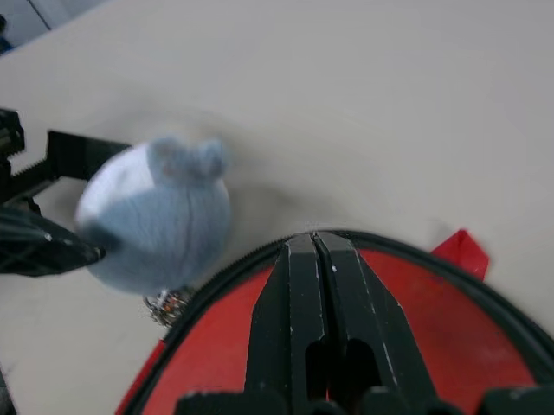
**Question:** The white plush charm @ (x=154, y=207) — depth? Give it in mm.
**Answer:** Roughly 154 millimeters

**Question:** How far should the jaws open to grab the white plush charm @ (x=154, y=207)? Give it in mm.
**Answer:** Roughly 71 millimeters

